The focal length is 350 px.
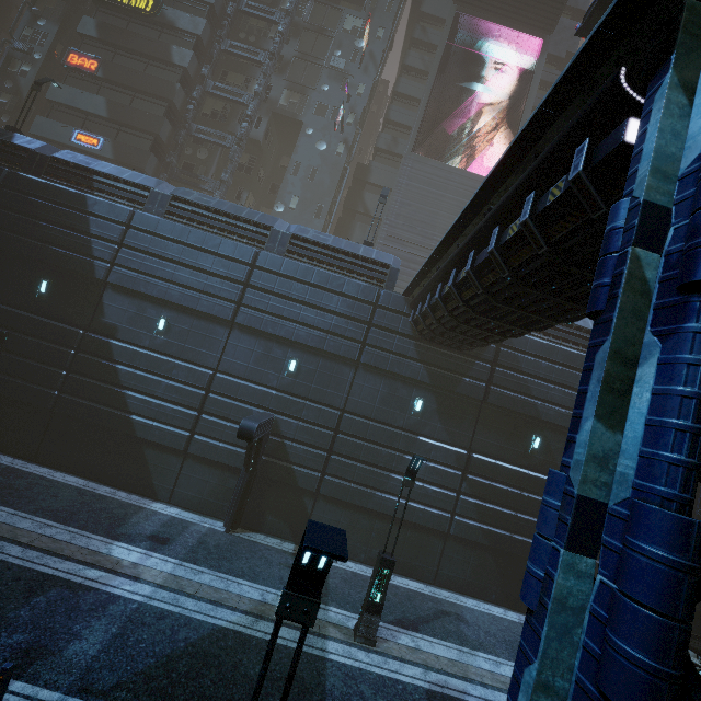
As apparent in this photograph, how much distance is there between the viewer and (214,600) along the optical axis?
33.1 feet

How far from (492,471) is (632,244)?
1424cm

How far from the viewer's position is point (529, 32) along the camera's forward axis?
31031 mm

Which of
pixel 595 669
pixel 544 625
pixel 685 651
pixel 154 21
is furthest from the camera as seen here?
pixel 154 21

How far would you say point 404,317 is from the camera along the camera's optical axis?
53.5 feet

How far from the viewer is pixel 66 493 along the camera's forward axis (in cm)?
1336

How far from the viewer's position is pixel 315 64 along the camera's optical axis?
31312 millimetres

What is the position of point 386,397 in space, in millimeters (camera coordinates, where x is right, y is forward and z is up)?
(1628, 16031, -2129)

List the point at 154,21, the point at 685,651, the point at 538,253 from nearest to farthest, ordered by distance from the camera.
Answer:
the point at 685,651 → the point at 538,253 → the point at 154,21

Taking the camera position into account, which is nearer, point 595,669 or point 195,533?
point 595,669

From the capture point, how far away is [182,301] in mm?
15820

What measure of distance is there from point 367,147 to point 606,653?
162 ft

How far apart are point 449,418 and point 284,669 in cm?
1078

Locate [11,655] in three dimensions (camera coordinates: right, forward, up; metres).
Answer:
(-6.62, 6.85, -5.96)

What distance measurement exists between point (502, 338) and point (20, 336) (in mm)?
20077

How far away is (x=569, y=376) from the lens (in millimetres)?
16344

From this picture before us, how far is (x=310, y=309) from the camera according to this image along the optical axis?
52.7 feet

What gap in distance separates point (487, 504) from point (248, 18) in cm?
4299

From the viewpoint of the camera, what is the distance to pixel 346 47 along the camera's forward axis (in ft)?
104

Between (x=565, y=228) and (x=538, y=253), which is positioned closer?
(x=565, y=228)

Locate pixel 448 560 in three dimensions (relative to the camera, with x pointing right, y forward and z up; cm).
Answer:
(431, 1540, -922)

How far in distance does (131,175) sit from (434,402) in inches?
717
